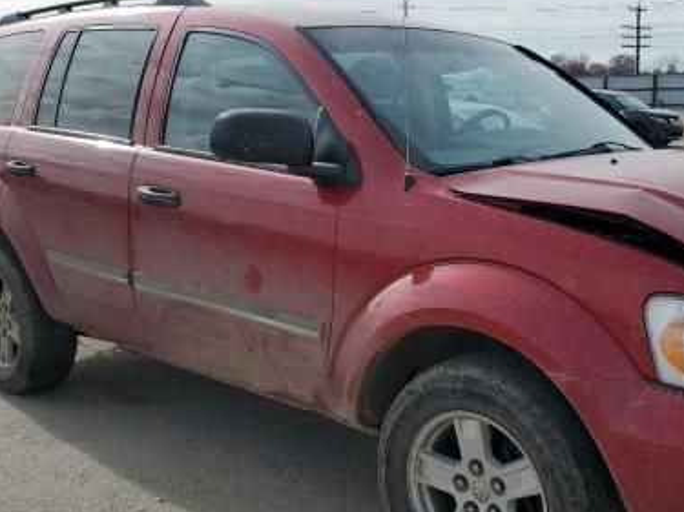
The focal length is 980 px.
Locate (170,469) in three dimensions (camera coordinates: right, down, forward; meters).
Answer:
(-0.72, 0.90, 4.18)

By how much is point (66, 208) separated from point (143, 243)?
1.99 feet

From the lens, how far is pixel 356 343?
319 centimetres

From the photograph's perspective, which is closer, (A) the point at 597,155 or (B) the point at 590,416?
(B) the point at 590,416

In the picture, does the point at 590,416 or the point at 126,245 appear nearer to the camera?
the point at 590,416

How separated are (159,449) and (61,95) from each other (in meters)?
1.70

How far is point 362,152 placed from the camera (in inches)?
129

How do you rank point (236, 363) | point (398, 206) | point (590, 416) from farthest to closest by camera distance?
point (236, 363)
point (398, 206)
point (590, 416)

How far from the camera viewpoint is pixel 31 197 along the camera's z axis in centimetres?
468

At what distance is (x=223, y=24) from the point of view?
3942 mm

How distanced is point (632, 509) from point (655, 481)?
4.9 inches

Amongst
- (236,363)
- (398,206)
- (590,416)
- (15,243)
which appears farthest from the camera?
(15,243)

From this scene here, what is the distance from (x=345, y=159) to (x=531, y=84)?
1227mm

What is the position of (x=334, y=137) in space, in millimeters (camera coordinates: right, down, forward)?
(-22, -399, 3343)

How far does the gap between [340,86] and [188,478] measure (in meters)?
1.75

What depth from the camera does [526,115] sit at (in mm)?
3834

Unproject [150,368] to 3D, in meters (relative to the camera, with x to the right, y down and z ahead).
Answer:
(-1.07, 0.64, 5.61)

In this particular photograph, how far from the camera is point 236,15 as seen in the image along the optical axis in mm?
3922

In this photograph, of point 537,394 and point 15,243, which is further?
point 15,243

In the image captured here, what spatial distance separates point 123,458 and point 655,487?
2.58 metres

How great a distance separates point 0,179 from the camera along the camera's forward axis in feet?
16.0

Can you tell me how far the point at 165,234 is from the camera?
12.9 feet

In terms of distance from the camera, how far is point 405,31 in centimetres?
401
